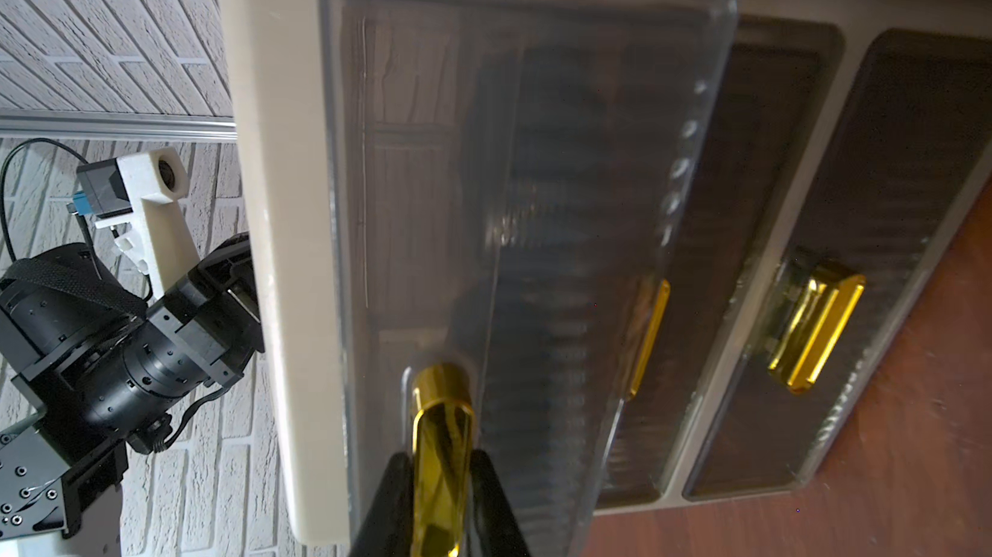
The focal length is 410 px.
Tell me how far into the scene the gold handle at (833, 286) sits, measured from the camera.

Approximately 139 millimeters.

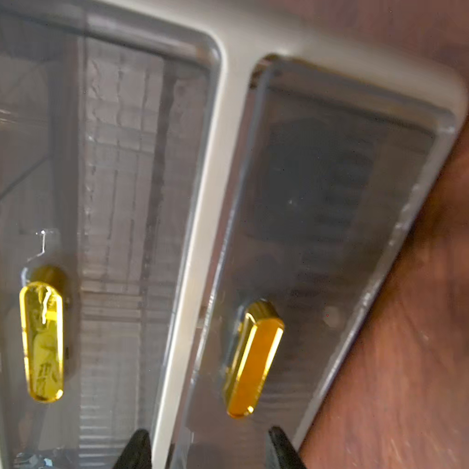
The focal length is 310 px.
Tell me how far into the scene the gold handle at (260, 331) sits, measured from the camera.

Approximately 113 millimeters.

